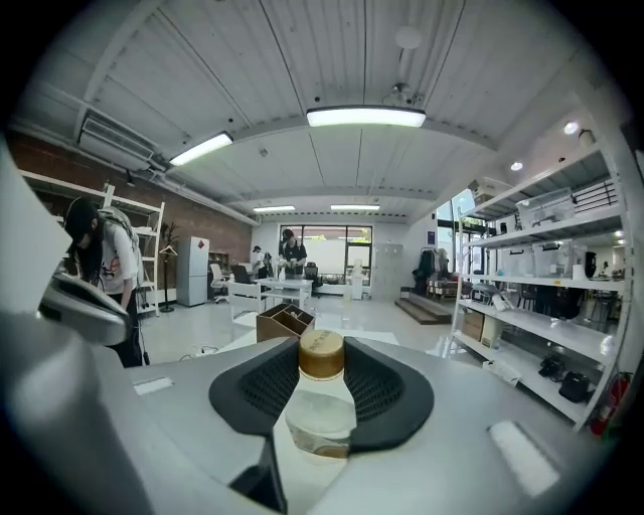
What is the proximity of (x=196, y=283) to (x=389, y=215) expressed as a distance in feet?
17.67

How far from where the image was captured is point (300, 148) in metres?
2.04

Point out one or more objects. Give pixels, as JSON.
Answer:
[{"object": "tan cap", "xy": [322, 354]}, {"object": "small clear bottle", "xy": [322, 407]}]

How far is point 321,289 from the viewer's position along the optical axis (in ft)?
15.35

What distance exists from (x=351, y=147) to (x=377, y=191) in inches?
55.26

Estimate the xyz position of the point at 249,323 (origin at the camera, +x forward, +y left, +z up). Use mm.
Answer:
(1398, 735, -634)

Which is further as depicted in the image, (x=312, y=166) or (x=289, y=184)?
(x=289, y=184)

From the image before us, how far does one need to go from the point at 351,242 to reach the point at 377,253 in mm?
849

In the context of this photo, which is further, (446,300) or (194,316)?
(446,300)

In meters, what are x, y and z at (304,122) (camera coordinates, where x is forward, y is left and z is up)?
(1.419, 0.203, 1.626)

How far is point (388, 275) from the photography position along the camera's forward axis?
14.217 feet

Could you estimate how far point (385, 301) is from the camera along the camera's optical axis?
4.22 metres

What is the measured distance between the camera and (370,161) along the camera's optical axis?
225.8cm

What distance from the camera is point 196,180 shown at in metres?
2.63

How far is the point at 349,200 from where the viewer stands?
12.696ft

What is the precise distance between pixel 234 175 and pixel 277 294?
2578mm

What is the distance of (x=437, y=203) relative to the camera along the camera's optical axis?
295.0 cm

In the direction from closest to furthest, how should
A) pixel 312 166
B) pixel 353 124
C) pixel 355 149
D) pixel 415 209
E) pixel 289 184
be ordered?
pixel 353 124
pixel 355 149
pixel 312 166
pixel 289 184
pixel 415 209
